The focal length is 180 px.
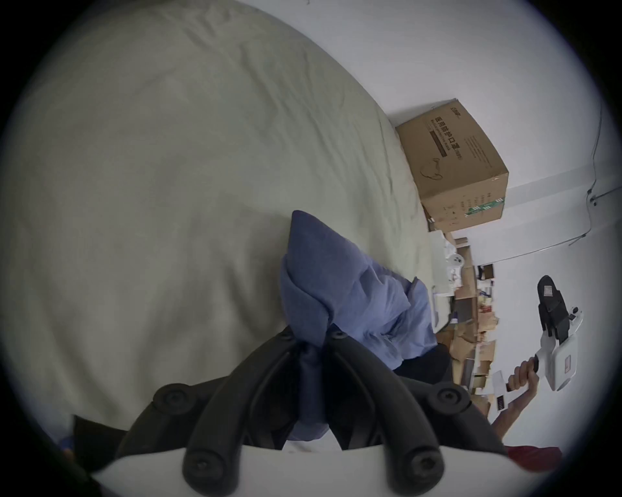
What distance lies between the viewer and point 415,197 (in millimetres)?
677

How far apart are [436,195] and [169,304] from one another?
98.1cm

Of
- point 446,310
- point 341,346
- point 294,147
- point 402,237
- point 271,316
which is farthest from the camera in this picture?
point 446,310

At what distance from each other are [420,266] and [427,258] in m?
0.15

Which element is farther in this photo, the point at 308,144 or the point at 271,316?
the point at 308,144

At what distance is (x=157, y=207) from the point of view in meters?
0.10

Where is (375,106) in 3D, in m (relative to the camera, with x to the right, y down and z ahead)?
(0.321, -0.716, 0.706)

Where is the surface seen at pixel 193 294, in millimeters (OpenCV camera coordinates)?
(-82, 32, 109)

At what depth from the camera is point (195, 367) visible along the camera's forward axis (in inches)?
3.79

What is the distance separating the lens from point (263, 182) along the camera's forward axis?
0.17 metres

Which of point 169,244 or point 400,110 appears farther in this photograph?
point 400,110

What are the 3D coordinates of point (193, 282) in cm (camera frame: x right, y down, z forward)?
(-8.2, 2.4, 11.0)

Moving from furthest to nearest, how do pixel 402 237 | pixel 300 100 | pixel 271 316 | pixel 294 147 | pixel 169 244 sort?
pixel 402 237 → pixel 300 100 → pixel 294 147 → pixel 271 316 → pixel 169 244

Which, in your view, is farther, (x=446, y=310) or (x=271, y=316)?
(x=446, y=310)

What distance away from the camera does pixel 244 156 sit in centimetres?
15.8

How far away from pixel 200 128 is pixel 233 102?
0.07 meters

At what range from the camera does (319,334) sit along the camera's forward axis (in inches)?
3.68

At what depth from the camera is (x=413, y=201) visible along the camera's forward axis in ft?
2.04

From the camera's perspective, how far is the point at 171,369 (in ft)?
0.28

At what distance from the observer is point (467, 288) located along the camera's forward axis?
51.30 inches

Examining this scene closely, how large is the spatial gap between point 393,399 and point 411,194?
0.74 m

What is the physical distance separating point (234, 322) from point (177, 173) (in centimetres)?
12.5

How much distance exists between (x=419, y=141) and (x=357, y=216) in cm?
96.2
